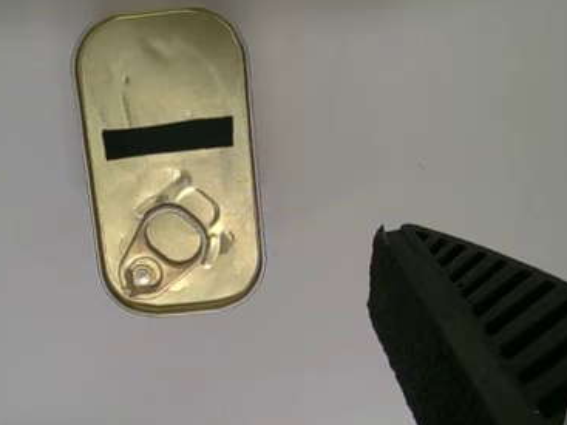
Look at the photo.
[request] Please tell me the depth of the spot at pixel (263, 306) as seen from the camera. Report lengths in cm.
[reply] 26cm
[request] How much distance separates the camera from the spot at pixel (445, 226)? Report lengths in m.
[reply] 0.26m
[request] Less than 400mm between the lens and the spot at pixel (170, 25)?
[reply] yes
